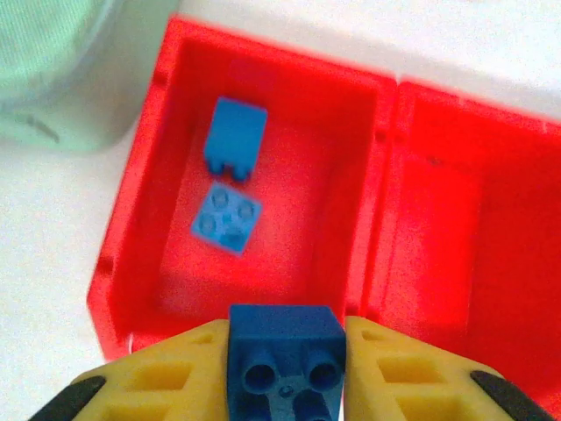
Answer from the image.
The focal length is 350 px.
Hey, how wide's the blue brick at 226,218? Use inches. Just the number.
1.2

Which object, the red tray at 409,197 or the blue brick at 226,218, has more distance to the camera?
red tray

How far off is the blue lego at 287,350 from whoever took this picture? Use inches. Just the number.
3.1

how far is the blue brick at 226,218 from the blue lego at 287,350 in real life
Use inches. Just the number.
4.7

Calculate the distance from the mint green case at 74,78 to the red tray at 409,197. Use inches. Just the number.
8.5

